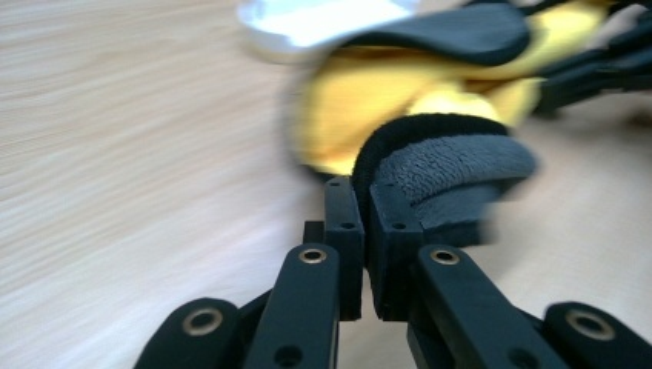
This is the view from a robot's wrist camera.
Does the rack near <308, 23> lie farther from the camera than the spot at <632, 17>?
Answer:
Yes
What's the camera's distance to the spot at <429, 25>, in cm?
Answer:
16.2
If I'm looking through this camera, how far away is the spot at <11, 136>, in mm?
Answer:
192
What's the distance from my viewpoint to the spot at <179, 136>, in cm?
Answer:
20.3
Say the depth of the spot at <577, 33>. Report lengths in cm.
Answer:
21.4
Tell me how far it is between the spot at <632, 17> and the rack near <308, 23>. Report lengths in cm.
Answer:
22.4
